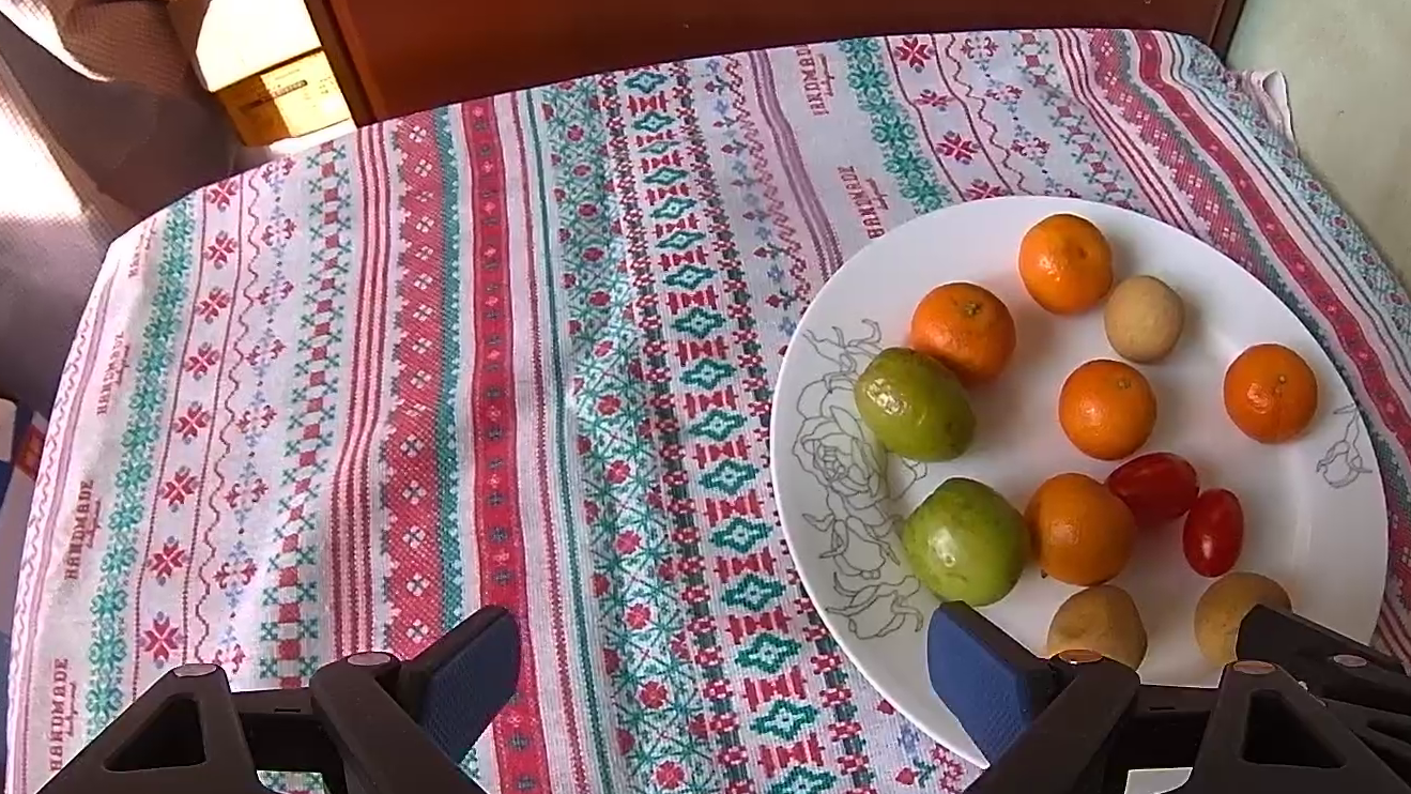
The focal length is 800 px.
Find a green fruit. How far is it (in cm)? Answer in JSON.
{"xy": [911, 398], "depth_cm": 21.0}
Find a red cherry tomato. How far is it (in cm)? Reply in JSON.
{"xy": [1161, 486], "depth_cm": 20.1}
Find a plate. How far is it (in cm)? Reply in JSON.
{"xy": [1315, 490], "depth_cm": 20.7}
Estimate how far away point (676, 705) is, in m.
0.199
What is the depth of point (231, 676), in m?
0.199
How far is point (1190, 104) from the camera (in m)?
0.315
